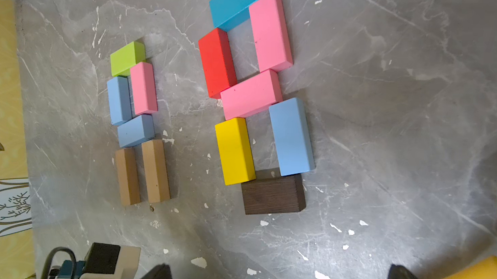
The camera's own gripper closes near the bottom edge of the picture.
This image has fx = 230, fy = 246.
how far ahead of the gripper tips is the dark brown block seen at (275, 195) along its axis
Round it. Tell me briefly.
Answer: About 0.10 metres.
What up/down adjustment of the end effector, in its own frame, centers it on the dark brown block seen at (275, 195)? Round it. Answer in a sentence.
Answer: The up/down offset of the dark brown block seen at (275, 195) from the tool axis, in gripper coordinates, is 0.04 metres down.
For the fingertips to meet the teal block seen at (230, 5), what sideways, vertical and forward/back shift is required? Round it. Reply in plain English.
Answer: 0.05 metres left, 0.10 metres up and 0.19 metres forward, relative to the hand.
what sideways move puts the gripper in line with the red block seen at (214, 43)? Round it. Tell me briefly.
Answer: For the red block seen at (214, 43): 0.06 metres left.
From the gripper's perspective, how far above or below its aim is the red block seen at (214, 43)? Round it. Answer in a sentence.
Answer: Offset is 0.07 metres up.
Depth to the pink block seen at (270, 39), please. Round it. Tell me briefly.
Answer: Roughly 0.20 metres.
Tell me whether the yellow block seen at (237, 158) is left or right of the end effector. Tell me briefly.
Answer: Left, no doubt.
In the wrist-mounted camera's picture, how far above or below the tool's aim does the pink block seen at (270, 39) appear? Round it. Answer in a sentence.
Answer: You need 0.08 metres up.
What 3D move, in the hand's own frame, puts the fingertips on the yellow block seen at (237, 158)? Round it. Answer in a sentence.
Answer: Measured from the fingertips in gripper coordinates, the yellow block seen at (237, 158) lies 0.04 metres left, 0.02 metres down and 0.13 metres forward.
